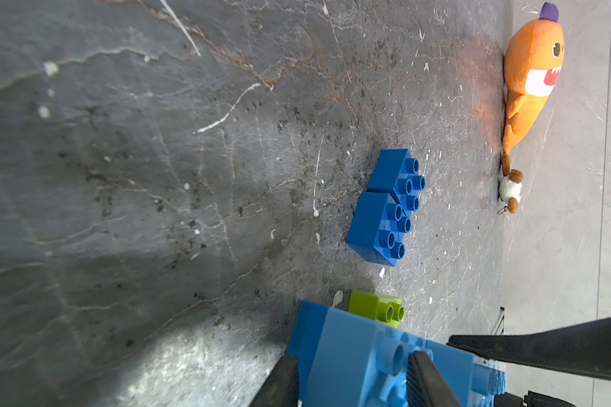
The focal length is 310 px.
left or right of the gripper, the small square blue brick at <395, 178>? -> My answer: right.
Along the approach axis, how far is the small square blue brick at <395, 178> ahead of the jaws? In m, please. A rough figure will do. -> 0.11 metres ahead.
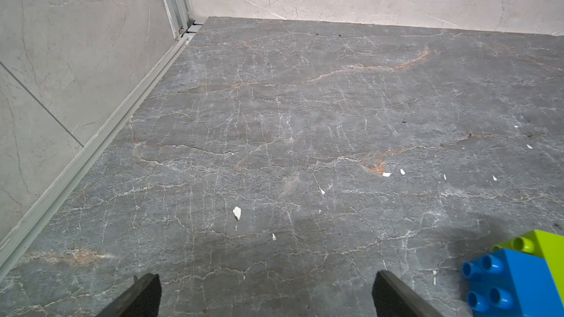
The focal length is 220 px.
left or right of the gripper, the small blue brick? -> My answer: right.
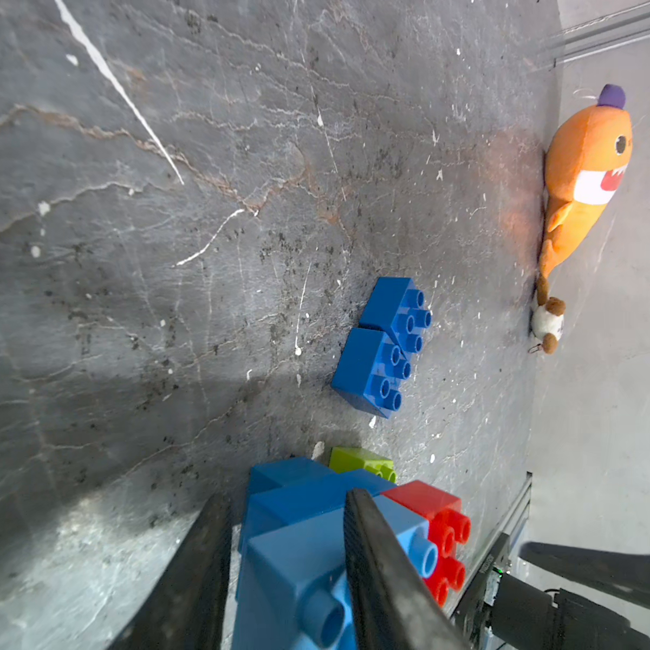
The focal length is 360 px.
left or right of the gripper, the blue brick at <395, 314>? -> My answer: right.
